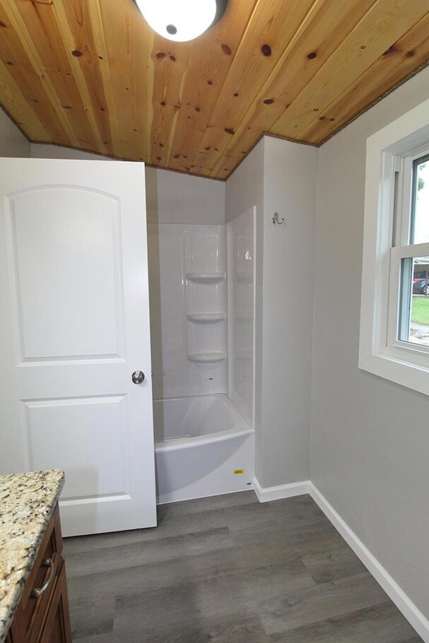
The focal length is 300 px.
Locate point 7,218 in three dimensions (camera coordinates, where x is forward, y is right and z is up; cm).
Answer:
(150, -103, 51)

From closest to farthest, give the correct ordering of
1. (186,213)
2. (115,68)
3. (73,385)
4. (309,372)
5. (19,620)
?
(19,620)
(115,68)
(73,385)
(309,372)
(186,213)

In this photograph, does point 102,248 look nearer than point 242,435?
Yes

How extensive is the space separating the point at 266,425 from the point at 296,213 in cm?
135

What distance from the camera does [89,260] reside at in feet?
5.23

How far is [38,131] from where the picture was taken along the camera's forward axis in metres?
2.04

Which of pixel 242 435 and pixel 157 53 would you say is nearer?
pixel 157 53

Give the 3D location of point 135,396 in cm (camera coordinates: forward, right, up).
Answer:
(171, -44, -41)

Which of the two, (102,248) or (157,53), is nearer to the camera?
(157,53)

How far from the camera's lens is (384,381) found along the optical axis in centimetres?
142

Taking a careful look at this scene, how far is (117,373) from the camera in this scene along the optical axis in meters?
1.68

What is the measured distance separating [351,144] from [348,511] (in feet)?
6.50

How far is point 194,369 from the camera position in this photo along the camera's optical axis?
2772 mm

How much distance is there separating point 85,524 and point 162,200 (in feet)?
7.89

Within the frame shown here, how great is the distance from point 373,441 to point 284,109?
1.71 m

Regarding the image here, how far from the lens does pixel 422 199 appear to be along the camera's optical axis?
4.36 ft

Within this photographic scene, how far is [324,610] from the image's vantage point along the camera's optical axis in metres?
1.37

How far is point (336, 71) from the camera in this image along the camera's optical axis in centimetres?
123

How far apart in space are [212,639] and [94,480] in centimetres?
91

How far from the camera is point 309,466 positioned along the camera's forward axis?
209 centimetres

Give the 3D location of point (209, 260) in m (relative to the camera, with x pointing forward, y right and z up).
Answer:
(2.69, -0.04, 0.55)

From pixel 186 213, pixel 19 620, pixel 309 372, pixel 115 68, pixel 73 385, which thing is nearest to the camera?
pixel 19 620

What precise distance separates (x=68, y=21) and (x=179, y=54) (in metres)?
0.41
